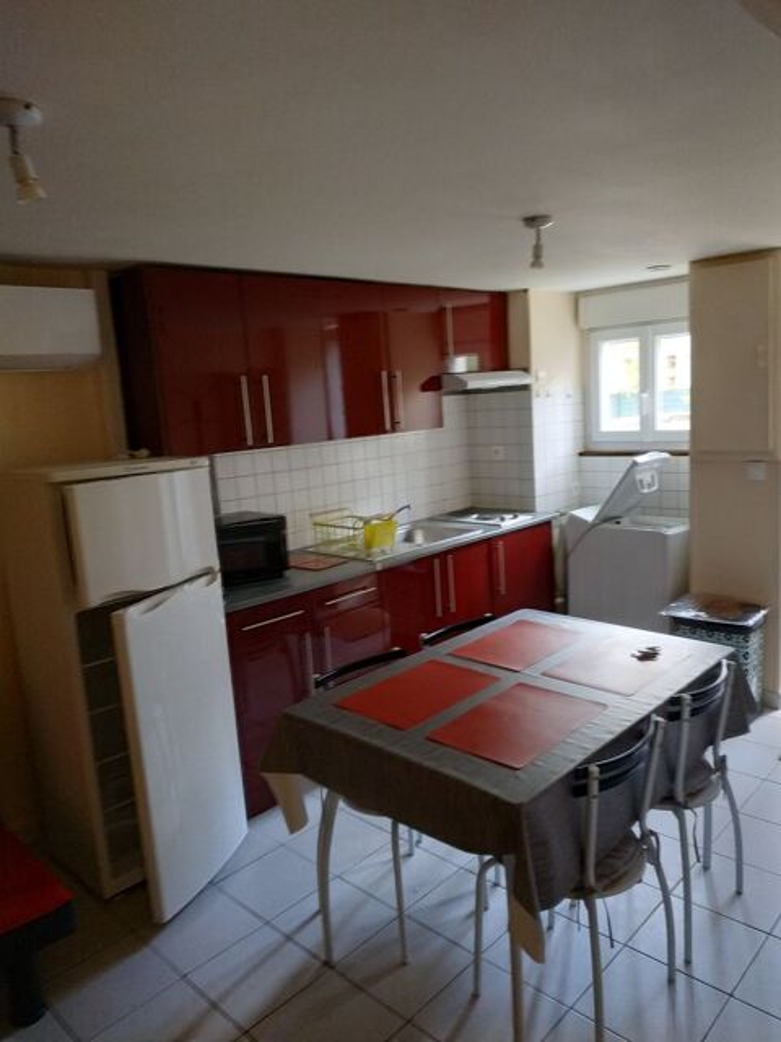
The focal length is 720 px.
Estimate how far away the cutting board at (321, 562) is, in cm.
335.3
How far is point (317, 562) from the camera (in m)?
3.35
